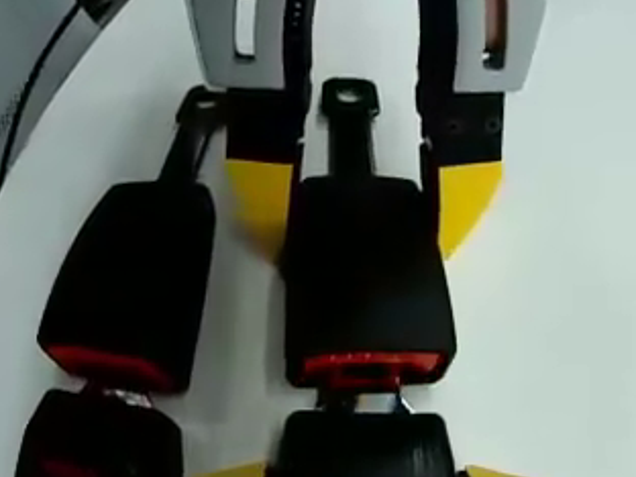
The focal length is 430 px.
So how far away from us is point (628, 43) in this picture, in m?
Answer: 0.29 meters
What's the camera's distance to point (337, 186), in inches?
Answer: 6 inches
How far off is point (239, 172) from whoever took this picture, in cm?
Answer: 13 centimeters
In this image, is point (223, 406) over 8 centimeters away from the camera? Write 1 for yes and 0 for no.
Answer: 1
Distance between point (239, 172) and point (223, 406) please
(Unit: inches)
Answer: 3 inches
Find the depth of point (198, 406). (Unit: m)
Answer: 0.14 meters
